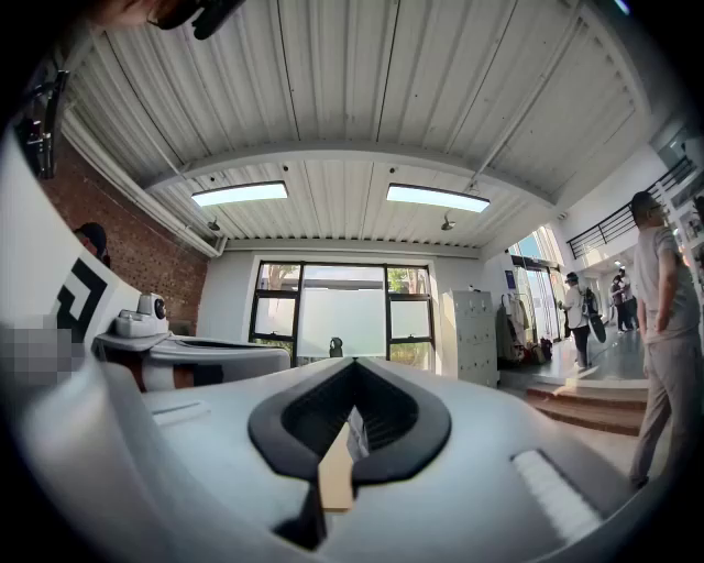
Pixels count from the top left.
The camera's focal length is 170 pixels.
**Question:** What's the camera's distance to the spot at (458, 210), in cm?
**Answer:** 204.8 centimeters.

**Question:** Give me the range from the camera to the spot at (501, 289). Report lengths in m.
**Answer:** 2.928 meters.

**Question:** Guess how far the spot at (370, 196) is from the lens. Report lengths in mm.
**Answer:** 1911 millimeters.

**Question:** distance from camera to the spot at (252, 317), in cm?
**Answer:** 271.1 centimeters.

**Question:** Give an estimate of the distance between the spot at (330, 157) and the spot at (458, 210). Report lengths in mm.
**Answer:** 1853 millimeters.

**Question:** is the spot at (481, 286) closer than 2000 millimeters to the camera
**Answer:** No.

